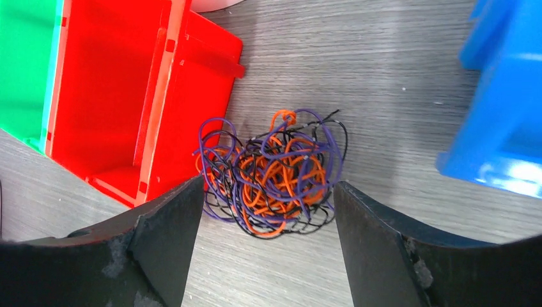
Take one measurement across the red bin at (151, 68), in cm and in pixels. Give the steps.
Real span ≈ 13.1 cm
Edge pixels: (55, 87), (224, 113)
Span in the image = √((224 − 55)² + (113 − 87)²) = 171 px
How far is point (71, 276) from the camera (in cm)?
5.4
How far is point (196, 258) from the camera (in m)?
0.261
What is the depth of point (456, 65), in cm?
16.3
